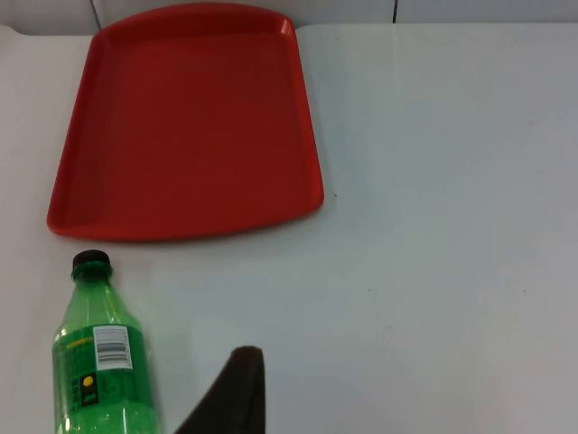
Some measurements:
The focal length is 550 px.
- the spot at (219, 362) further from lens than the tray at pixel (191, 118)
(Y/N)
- N
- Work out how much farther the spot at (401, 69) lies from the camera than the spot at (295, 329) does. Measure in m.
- 0.224 metres
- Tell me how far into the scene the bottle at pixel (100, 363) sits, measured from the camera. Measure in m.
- 0.371 metres
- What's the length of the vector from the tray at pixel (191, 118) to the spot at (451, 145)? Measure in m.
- 0.283 metres
